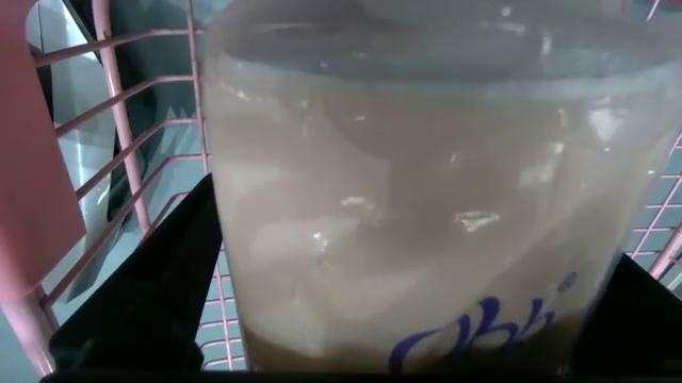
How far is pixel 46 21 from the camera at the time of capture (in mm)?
449

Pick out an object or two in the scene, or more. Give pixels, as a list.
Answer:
- cart (38, 181)
